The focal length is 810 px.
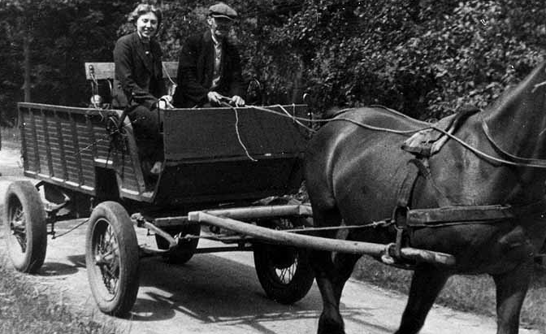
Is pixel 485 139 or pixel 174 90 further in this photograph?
pixel 174 90

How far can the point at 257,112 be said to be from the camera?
7.02 metres

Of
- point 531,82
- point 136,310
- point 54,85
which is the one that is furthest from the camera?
point 54,85

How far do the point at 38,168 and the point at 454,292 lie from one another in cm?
459

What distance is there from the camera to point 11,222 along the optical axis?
861 centimetres

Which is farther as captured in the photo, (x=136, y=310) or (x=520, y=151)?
(x=136, y=310)

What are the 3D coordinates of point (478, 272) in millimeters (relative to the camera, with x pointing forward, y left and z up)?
(4897, -1247, -642)

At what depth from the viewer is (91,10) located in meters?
27.1

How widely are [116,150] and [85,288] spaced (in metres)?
1.44

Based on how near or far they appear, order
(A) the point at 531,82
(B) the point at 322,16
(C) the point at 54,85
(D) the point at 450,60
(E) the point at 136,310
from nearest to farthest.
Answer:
(A) the point at 531,82 < (E) the point at 136,310 < (D) the point at 450,60 < (B) the point at 322,16 < (C) the point at 54,85

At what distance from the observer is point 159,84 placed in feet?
25.7

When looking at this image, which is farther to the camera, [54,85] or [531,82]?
[54,85]

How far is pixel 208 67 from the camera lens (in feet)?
24.8

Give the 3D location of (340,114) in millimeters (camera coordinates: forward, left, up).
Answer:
(6617, -554, 425)

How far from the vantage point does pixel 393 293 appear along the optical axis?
802 cm

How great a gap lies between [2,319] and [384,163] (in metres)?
3.04

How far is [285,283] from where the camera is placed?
7.61 m

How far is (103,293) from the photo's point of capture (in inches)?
275

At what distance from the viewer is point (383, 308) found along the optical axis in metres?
7.44

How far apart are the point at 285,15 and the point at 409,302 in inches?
332

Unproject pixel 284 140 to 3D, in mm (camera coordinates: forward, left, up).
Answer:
(7194, -105, 230)

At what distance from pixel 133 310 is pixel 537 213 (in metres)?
3.66

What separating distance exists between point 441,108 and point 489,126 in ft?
13.7
